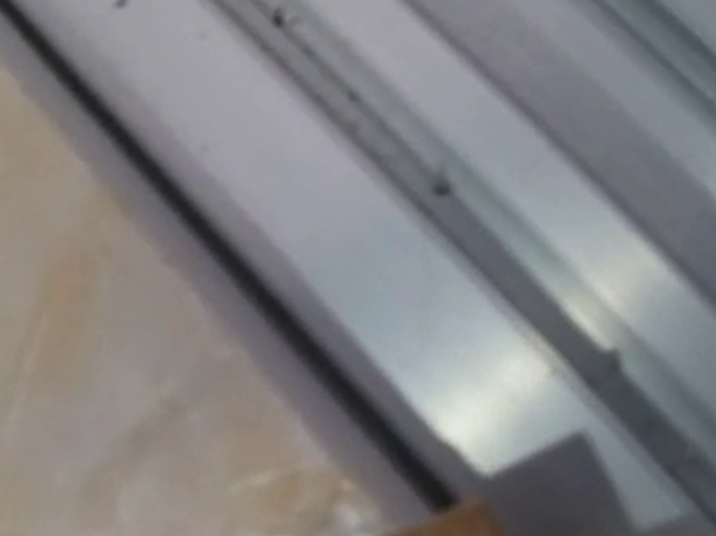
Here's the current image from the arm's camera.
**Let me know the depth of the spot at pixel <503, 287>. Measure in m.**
It's about 0.129 m away.

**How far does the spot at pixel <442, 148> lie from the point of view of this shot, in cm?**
The spot at pixel <442, 148> sits about 13.6 cm away.

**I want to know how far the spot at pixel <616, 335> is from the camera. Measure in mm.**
I'd say 129 mm.

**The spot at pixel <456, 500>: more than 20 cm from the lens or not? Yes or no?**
No.

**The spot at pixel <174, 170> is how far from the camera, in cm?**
It's roughly 13.8 cm from the lens.

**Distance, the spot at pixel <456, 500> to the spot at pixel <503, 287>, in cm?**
That's roughly 2.7 cm.

